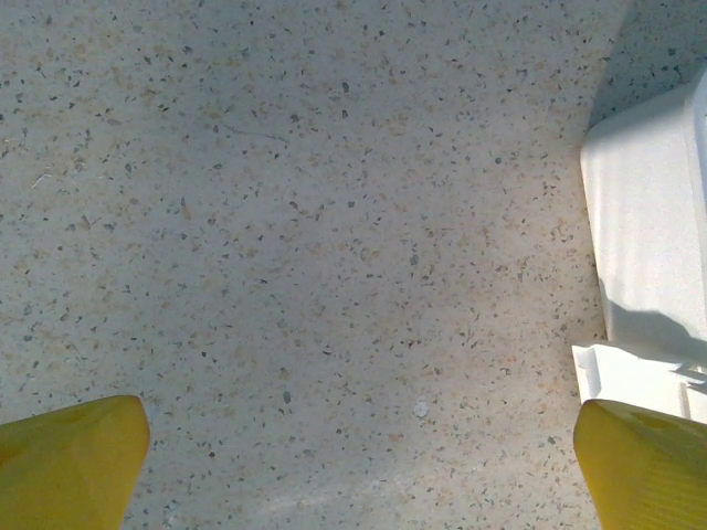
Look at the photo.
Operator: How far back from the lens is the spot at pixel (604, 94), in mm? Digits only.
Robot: 212
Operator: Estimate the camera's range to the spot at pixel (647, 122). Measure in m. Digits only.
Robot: 0.161
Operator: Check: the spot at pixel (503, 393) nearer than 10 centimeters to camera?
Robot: No
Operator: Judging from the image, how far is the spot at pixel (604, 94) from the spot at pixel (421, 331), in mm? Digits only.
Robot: 149
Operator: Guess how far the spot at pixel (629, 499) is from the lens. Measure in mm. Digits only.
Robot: 76
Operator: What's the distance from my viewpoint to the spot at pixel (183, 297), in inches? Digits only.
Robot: 7.3
